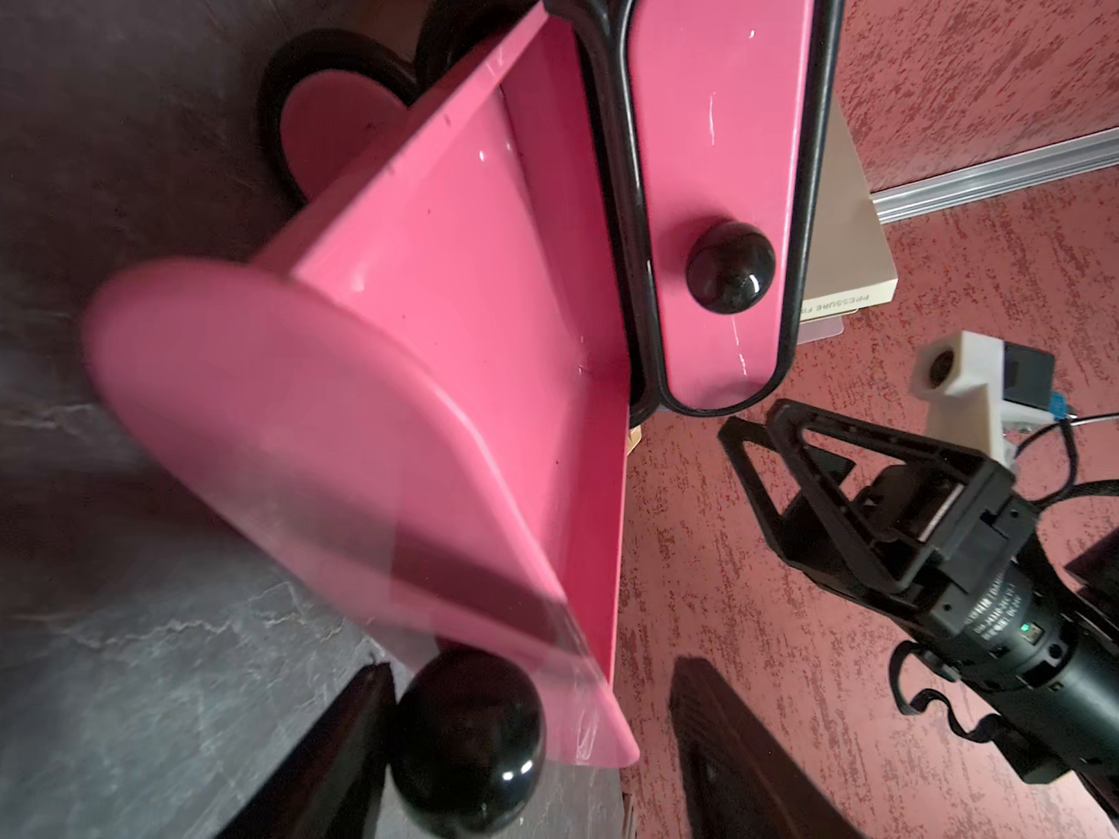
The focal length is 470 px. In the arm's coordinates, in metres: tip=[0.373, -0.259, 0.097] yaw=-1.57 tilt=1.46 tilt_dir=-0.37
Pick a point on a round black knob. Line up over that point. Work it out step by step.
Round black knob: at (733, 263)
Going straight down, the gripper lands at: (197, 711)
Offset right in the picture ≈ 0.006 m
Offset up in the picture ≈ 0.120 m
Picture right, in the arm's axes = (cos(yaw), sin(yaw)) = (cos(-1.57), sin(-1.57)) = (0.001, -1.000)
Picture up, in the arm's axes = (-sin(yaw), cos(yaw)) = (1.000, 0.001)
Move = offset right × picture right + offset up × picture up = 0.006 × (0.001, -1.000) + 0.120 × (1.000, 0.001) = (0.120, -0.006) m
Goal = tip + move = (0.373, -0.259) + (0.120, -0.006) = (0.493, -0.265) m
Distance to move = √(0.120² + (-0.006)²) = 0.120 m
Lined up to begin with (within 0.02 m)? 0.120 ≥ 0.02, so no
